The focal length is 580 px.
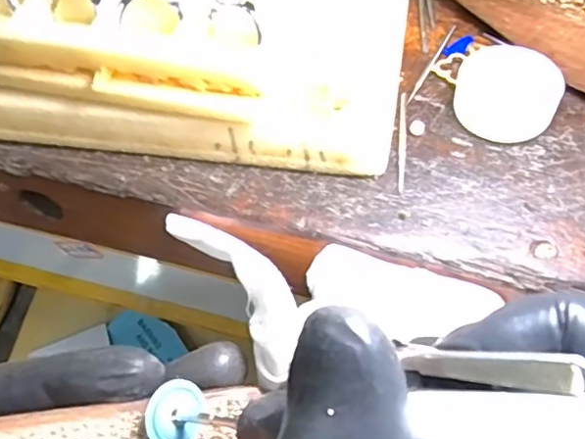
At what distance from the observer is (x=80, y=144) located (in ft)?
0.643

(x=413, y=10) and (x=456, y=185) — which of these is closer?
(x=456, y=185)

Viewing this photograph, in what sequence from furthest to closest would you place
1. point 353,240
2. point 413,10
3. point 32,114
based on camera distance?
point 413,10 → point 32,114 → point 353,240

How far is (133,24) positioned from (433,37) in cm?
10.6

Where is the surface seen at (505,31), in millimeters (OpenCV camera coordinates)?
(74, -66, 200)

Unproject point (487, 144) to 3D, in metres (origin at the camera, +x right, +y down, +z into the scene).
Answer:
(0.063, -0.024, 0.184)

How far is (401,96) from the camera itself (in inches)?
7.77

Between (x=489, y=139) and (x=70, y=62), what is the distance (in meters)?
0.132

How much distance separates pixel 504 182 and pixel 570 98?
0.044 m

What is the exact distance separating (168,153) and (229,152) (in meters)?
0.021

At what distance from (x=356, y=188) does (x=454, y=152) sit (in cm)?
3.5

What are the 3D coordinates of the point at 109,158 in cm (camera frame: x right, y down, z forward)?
(-6.0, -2.0, 19.5)

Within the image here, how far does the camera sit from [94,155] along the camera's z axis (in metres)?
0.197

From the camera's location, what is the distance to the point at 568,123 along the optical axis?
7.30 inches

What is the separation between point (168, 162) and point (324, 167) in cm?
5.1

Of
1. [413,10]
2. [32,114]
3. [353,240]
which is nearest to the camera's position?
[353,240]

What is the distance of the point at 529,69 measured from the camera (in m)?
0.184

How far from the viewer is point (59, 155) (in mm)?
198

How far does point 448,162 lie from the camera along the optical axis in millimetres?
182

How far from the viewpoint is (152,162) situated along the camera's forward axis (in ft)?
0.634

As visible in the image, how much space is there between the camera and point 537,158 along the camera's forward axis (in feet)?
0.587

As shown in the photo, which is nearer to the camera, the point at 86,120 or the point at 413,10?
the point at 86,120
